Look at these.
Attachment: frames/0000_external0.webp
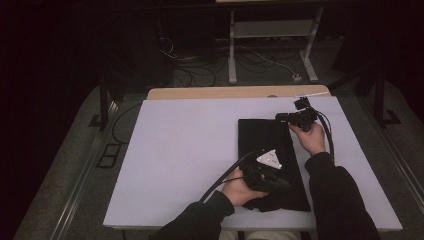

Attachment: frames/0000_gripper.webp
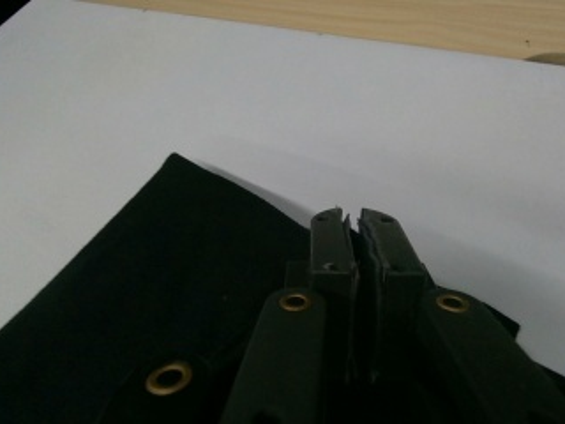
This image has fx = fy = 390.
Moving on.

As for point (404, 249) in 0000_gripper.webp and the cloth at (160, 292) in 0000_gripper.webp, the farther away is the cloth at (160, 292) in 0000_gripper.webp.
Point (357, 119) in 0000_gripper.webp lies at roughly 0.211 meters from the camera.
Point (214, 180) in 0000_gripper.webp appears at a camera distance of 0.209 meters.
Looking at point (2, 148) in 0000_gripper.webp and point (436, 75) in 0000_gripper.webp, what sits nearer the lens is point (436, 75) in 0000_gripper.webp.
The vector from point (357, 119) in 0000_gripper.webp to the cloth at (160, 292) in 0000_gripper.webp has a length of 0.136 meters.
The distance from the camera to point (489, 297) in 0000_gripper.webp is 0.141 meters.
